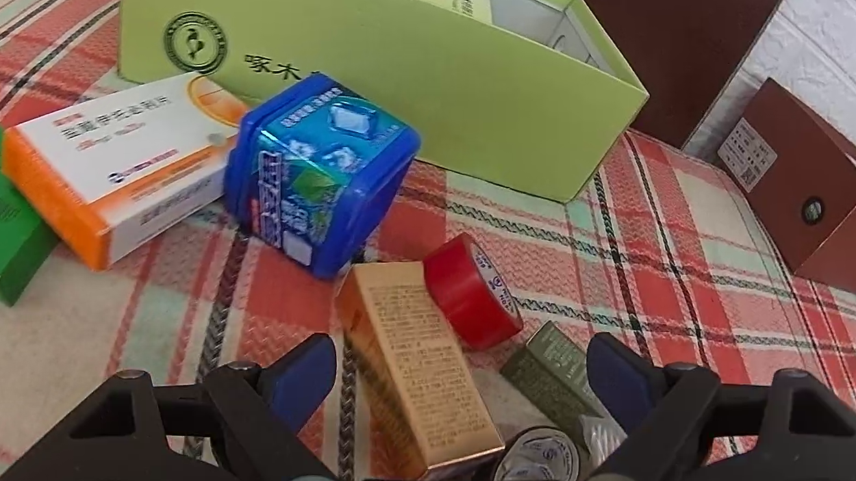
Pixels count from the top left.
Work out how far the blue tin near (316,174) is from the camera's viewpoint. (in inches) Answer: 6.6 inches.
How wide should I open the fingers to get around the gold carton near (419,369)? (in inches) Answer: Roughly 1.4 inches.
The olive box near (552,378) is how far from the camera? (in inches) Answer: Approximately 7.5 inches.
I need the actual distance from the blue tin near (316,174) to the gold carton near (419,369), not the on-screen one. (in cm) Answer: About 7.4 centimetres apart.
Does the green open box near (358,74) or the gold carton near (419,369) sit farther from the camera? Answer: The more distant is the green open box.
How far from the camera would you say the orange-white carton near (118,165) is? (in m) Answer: Its depth is about 0.149 metres.
